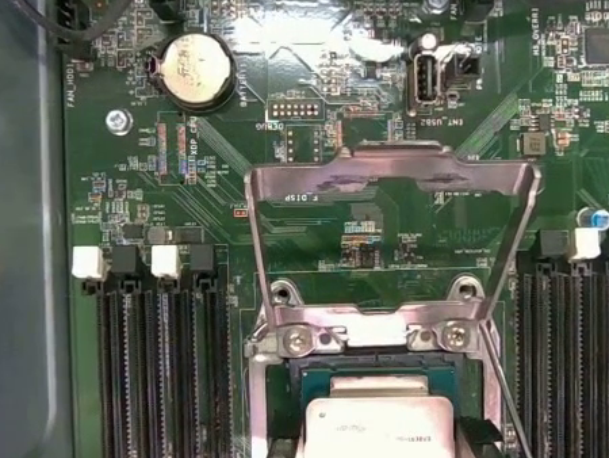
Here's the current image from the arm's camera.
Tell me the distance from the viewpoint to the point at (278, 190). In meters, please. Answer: 0.163 m
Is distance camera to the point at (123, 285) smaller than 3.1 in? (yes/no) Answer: no
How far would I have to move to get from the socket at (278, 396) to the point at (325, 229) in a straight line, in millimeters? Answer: 52 mm
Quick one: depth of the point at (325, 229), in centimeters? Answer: 16.3 cm
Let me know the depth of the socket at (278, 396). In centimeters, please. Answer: 16.2 cm
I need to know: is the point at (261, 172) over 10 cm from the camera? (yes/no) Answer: yes
